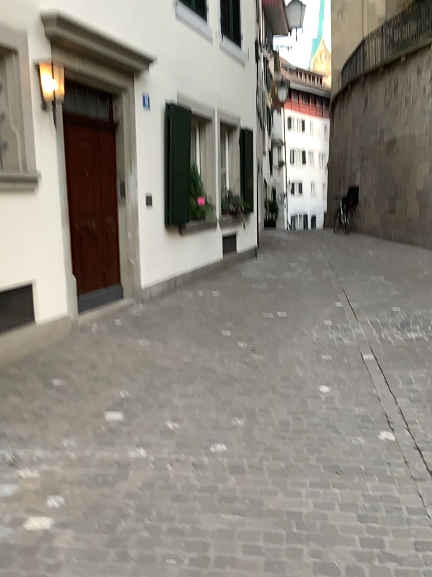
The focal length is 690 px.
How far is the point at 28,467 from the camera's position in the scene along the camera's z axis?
3.59 m

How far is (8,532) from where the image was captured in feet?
9.56

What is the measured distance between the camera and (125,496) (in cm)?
326

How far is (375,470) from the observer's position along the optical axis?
11.7ft

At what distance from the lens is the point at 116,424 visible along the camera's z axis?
4.22 meters

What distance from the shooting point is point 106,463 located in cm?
364

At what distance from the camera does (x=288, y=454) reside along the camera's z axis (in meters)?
3.80
